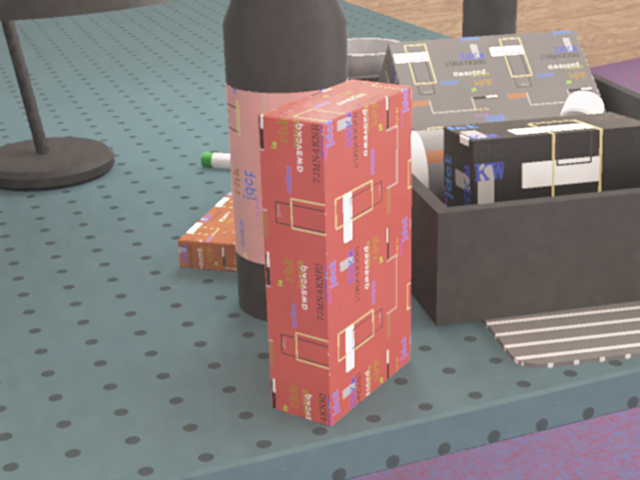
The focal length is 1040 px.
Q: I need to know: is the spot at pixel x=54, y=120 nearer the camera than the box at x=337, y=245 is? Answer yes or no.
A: no
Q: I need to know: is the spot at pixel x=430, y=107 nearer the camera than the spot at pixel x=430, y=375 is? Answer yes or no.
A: no
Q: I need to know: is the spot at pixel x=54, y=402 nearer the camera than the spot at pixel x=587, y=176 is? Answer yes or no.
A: yes
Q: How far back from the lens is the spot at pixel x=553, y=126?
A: 73.2 centimeters
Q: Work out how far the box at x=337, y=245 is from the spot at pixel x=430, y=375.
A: 12.2 centimeters
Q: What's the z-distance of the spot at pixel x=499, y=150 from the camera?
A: 70.0 centimeters
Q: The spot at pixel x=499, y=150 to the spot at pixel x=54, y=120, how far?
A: 63.0 centimeters
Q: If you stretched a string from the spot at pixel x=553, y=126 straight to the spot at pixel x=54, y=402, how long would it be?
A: 38.5 centimeters
